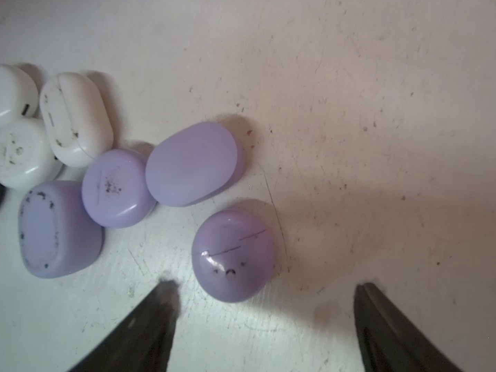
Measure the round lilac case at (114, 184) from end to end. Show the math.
Physical span ≈ 4.7 cm
Edges: (107, 152), (125, 227)
Span in pixels = √((125 − 107)² + (227 − 152)²) = 77 px
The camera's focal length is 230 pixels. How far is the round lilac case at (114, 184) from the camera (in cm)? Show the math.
Distance from the camera = focal length × physical span / span in pixels = 230 × 4.7 / 77 = 14.0 cm
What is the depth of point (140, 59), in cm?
17.9
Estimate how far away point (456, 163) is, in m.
0.139
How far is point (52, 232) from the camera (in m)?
0.142
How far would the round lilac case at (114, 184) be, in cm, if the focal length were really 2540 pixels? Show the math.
Distance from the camera = focal length × physical span / span in pixels = 2540 × 4.7 / 77 = 155.0 cm
